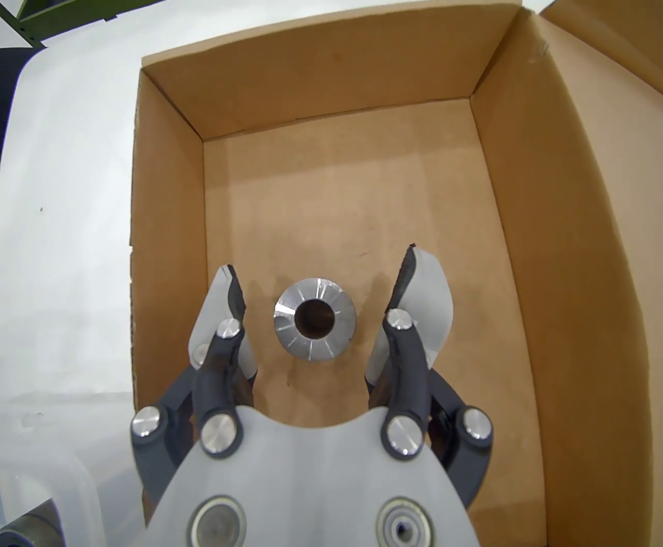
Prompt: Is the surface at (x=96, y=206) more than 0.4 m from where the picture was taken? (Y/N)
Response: N

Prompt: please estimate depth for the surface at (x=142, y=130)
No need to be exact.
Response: Estimated at 0.12 m.

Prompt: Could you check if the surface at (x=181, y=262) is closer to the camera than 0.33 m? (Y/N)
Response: Y

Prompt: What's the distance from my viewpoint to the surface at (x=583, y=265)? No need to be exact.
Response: Somewhere near 0.11 m.

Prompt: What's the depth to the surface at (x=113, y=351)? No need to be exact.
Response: Somewhere near 0.17 m.

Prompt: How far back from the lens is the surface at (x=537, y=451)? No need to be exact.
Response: The camera is 0.14 m from the surface at (x=537, y=451).

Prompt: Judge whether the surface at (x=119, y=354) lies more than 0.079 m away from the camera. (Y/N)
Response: Y

